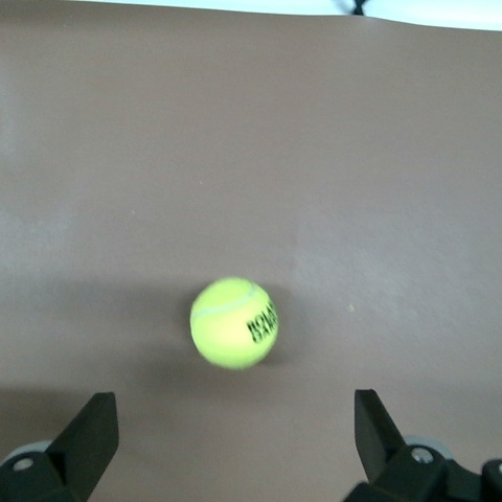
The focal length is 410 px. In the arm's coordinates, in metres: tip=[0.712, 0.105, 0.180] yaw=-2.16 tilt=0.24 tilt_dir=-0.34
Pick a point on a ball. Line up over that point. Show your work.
Ball: at (234, 323)
Going straight down, the gripper lands at: (258, 355)
Offset right in the picture ≈ -0.016 m
Offset up in the picture ≈ 0.024 m
Picture right, in the arm's axes = (cos(yaw), sin(yaw)) = (cos(-2.16), sin(-2.16)) = (-0.556, -0.831)
Picture up, in the arm's axes = (-sin(yaw), cos(yaw)) = (0.831, -0.556)
Move = offset right · picture right + offset up · picture up = -0.016 · (-0.556, -0.831) + 0.024 · (0.831, -0.556) = (0.029, 0.000) m
Target = tip + move = (0.712, 0.105) + (0.029, 0.000) = (0.741, 0.105) m
Distance to move = √(0.029² + 0.000²) = 0.029 m
Lined up before moving (within 0.02 m)? 0.029 ≥ 0.02, so no
